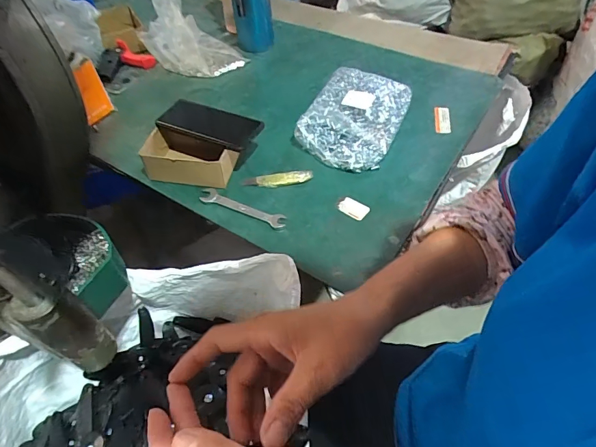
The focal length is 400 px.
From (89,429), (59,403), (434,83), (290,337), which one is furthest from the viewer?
(434,83)

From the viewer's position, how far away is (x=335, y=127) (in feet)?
2.344

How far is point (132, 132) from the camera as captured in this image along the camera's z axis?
0.673 m

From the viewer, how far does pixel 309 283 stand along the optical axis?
0.517 metres

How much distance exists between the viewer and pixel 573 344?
0.209 meters

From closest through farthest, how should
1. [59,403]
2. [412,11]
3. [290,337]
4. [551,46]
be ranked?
[290,337]
[59,403]
[551,46]
[412,11]

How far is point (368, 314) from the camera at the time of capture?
0.282 metres

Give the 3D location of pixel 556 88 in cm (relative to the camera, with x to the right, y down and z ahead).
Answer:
(90.7, -47.3, 140.8)

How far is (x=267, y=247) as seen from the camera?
1.781 feet

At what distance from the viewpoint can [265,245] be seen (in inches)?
21.35

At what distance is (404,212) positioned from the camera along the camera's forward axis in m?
0.588

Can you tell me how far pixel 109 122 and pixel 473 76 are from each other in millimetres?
702

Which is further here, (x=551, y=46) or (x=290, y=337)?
(x=551, y=46)

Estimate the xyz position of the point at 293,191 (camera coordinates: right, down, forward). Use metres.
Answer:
(-0.007, -0.050, 0.621)

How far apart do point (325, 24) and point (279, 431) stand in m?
1.024

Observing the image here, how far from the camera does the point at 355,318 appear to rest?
28.1 centimetres

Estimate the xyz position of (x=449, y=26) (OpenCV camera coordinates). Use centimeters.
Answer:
(59.7, -77.8, 158.5)

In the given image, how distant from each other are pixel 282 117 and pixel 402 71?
0.325 meters

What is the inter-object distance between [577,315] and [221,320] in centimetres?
48.2

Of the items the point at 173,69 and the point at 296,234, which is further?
the point at 173,69

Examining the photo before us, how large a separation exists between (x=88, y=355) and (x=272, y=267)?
0.226 metres

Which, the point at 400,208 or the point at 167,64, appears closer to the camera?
the point at 400,208

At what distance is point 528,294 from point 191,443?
22.3 cm
